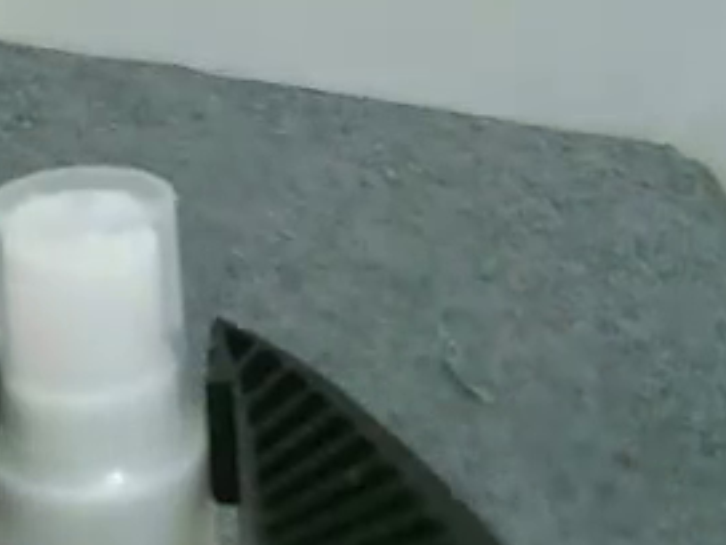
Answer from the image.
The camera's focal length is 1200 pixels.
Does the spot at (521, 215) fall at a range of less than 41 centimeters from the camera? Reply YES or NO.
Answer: NO.
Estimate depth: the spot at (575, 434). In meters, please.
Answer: Approximately 0.65 meters.
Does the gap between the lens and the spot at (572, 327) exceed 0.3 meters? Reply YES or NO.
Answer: YES.
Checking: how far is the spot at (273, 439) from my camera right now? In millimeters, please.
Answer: Approximately 115 millimeters.
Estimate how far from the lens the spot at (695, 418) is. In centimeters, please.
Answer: 71 centimeters from the camera.
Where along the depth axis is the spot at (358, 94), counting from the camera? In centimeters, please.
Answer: Roughly 78 centimeters.
